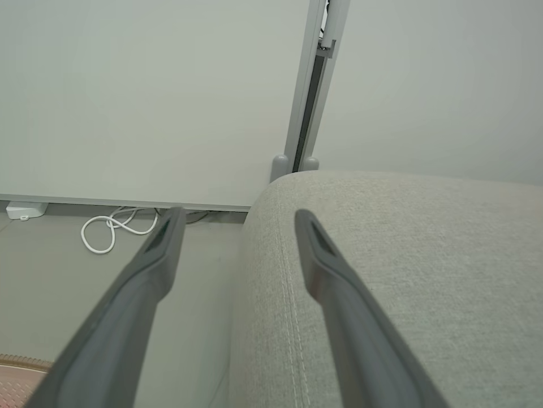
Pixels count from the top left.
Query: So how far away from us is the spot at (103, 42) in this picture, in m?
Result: about 0.507 meters
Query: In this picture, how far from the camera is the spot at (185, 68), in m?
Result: about 0.554 meters
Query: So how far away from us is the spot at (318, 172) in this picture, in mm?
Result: about 419 millimeters
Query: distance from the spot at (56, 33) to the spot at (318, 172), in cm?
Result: about 57.1 centimeters
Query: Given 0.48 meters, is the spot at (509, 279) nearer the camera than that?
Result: yes
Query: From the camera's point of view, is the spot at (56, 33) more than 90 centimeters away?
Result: no
